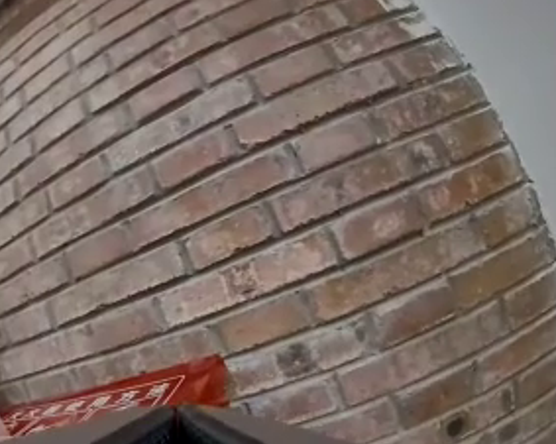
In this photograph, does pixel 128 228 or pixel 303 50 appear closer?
pixel 128 228

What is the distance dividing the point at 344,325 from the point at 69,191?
0.440 meters

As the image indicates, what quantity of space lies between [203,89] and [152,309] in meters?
0.324

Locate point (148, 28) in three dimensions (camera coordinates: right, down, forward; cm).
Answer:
(-19.3, -33.7, 42.9)

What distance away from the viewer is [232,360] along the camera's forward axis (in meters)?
0.355

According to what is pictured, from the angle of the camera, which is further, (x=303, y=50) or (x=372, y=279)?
(x=303, y=50)

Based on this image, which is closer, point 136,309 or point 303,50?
point 136,309

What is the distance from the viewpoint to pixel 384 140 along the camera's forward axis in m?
0.401

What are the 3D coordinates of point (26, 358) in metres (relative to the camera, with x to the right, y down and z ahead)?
(-0.404, 0.230, 0.339)

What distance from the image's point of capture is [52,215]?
0.379 m

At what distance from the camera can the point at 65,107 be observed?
405 mm

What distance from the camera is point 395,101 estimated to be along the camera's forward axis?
41.0 cm

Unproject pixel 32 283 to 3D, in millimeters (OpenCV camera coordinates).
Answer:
(-388, 96, 359)

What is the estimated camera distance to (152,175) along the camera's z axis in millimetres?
388

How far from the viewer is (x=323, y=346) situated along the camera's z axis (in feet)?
1.186

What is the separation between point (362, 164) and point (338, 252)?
11.6cm

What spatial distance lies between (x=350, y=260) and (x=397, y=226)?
0.240ft

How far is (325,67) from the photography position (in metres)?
0.416

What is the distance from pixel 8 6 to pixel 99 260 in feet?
2.372

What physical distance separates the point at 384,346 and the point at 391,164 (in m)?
0.226

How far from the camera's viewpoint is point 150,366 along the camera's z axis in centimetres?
35.0
